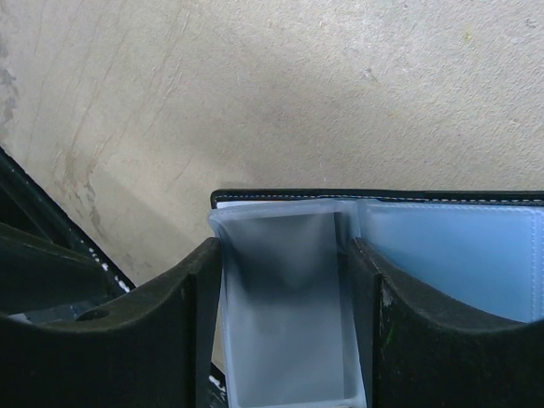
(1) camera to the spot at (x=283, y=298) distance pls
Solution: 0.153 meters.
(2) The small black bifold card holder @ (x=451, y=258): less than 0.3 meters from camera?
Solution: Yes.
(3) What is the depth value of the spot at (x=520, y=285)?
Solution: 0.115 meters.
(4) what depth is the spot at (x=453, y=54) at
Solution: 0.117 meters.
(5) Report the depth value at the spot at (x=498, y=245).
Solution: 0.117 meters.
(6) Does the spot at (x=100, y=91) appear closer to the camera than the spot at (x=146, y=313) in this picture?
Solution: No.
